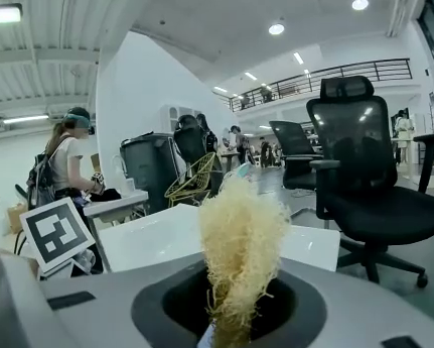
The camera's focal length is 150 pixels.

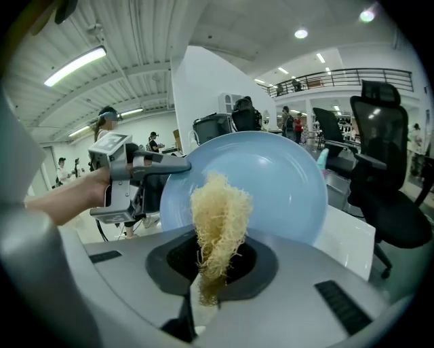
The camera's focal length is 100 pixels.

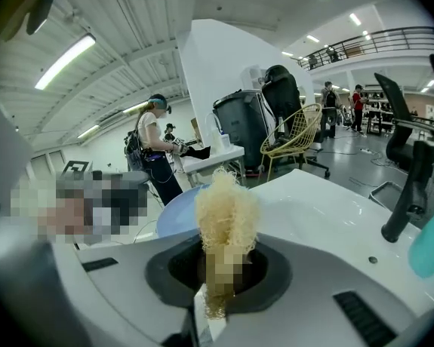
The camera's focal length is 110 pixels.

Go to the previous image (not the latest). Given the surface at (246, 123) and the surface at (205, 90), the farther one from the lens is the surface at (205, 90).
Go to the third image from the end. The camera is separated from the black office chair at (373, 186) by 0.58 m.
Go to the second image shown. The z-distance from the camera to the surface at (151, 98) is 2.84 m.
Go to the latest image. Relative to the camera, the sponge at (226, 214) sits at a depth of 0.07 m.
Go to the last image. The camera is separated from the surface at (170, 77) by 2.71 m.
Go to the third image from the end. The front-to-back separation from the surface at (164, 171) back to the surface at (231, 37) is 3.02 m.
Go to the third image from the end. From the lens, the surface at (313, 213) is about 1.40 m away.
